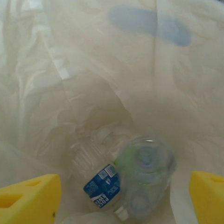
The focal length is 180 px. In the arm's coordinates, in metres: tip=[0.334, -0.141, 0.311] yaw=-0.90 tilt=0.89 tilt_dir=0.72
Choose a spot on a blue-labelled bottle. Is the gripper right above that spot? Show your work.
Blue-labelled bottle: pixel (101, 184)
Spot straight below the gripper: (133, 194)
Offset right in the picture ≈ -0.053 m
Offset up in the picture ≈ 0.017 m
Picture right, in the arm's axes = (cos(yaw), sin(yaw)) = (cos(-0.90), sin(-0.90)) = (0.622, -0.783)
Picture up, in the arm's axes = (-sin(yaw), cos(yaw)) = (0.783, 0.622)
Move = offset right · picture right + offset up · picture up = -0.053 · (0.622, -0.783) + 0.017 · (0.783, 0.622) = (-0.020, 0.052) m
Target = tip + move = (0.334, -0.141) + (-0.020, 0.052) = (0.314, -0.089) m
Length of the move = √((-0.020)² + 0.052²) = 0.056 m
Lined up (within 0.02 m)? 0.056 ≥ 0.02, so no
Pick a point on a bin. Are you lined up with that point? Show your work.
Bin: pixel (206, 93)
Spot straight below the gripper: (133, 194)
Offset right in the picture ≈ 0.080 m
Offset up in the picture ≈ 0.086 m
Picture right, in the arm's axes = (cos(yaw), sin(yaw)) = (cos(-0.90), sin(-0.90)) = (0.622, -0.783)
Picture up, in the arm's axes = (-sin(yaw), cos(yaw)) = (0.783, 0.622)
Move = offset right · picture right + offset up · picture up = 0.080 · (0.622, -0.783) + 0.086 · (0.783, 0.622) = (0.117, -0.009) m
Target = tip + move = (0.334, -0.141) + (0.117, -0.009) = (0.451, -0.150) m
Length of the move = √(0.117² + (-0.009)²) = 0.117 m
Lined up (within 0.02 m)? 0.117 ≥ 0.02, so no
